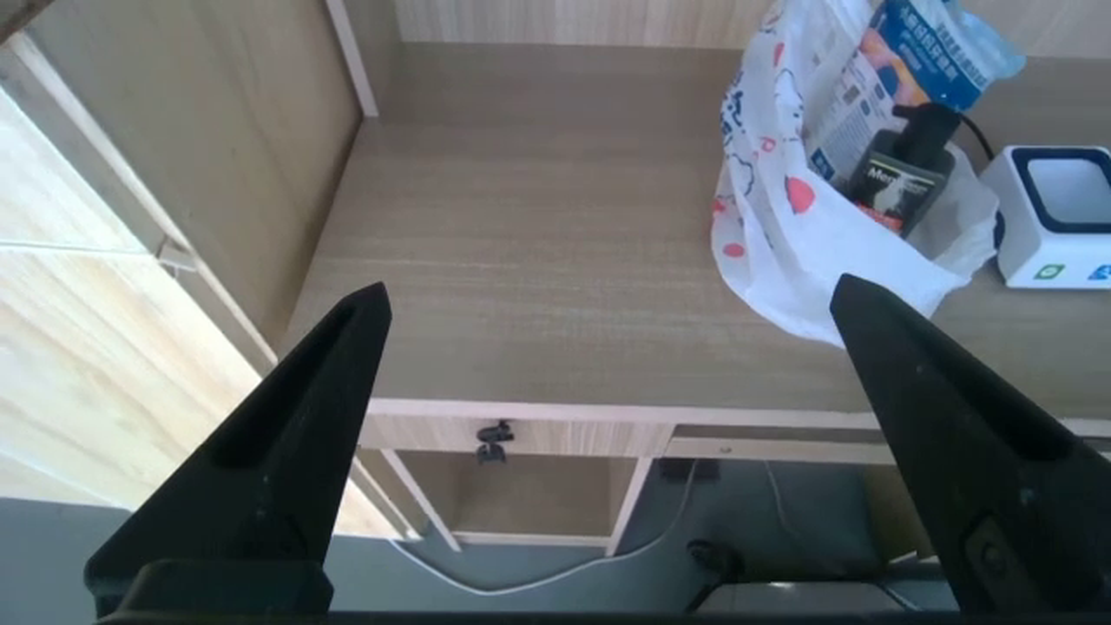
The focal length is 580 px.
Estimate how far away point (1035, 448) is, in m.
0.082
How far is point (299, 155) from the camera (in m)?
0.484
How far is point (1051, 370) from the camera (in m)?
0.439
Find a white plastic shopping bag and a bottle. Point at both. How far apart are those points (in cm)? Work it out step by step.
White plastic shopping bag: at (792, 236), depth ≈ 41.8 cm
Bottle: at (900, 176), depth ≈ 43.4 cm
Gap across the image ≈ 10.2 cm
Depth gap = 43.4 − 41.8 = 1.6 cm
Straight-line distance = √(gap across the image² + depth gap²) = √(10.2² + 1.6²) = 10.3 cm
